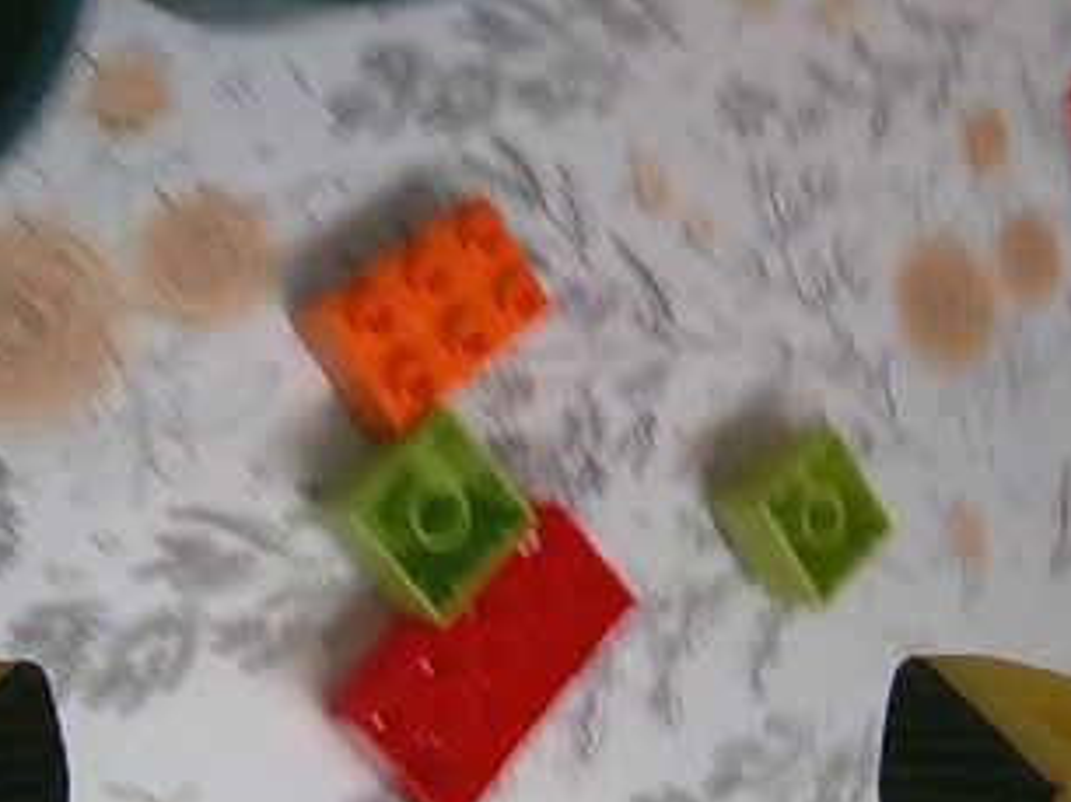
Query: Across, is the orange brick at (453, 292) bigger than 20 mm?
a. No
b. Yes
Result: b. Yes
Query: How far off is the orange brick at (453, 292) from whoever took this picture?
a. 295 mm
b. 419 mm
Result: a. 295 mm
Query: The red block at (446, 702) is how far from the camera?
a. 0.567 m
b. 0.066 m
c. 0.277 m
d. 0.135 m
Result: c. 0.277 m
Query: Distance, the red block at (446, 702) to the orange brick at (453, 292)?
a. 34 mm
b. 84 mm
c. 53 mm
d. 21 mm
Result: b. 84 mm
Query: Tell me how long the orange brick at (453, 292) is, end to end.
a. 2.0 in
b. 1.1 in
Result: a. 2.0 in
